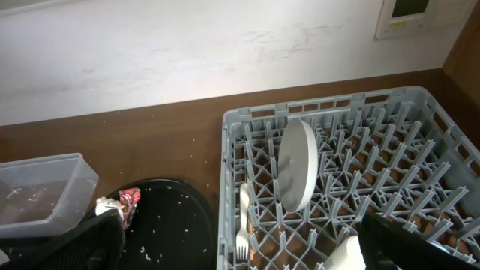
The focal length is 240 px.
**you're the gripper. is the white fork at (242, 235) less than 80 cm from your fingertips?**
Yes.

